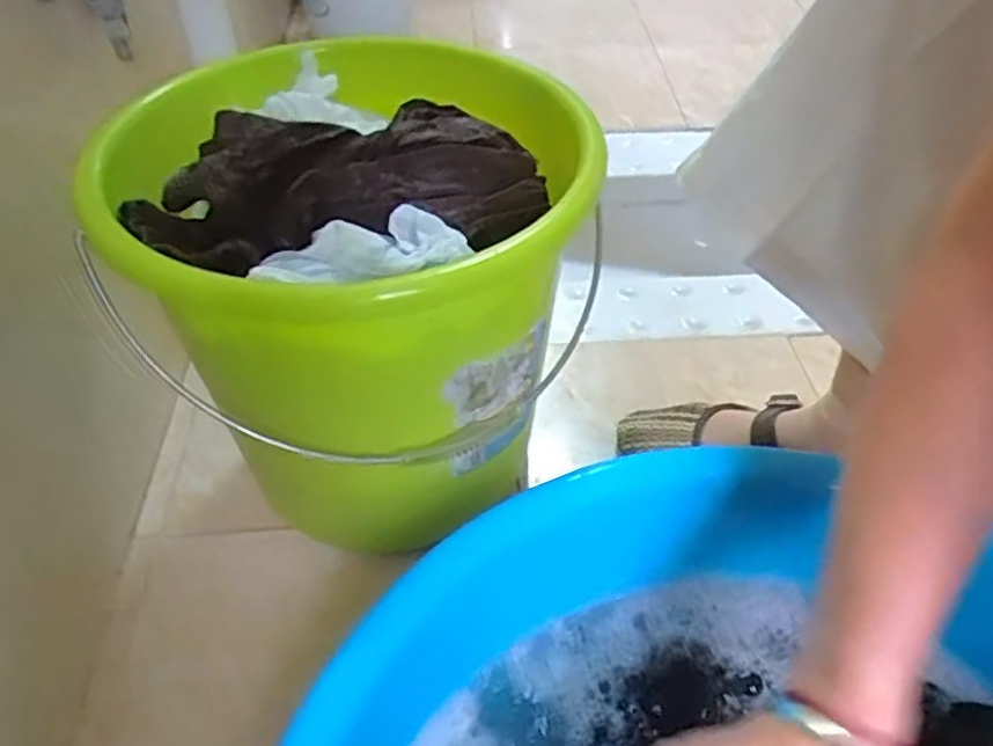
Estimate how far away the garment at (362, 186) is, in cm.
46.4
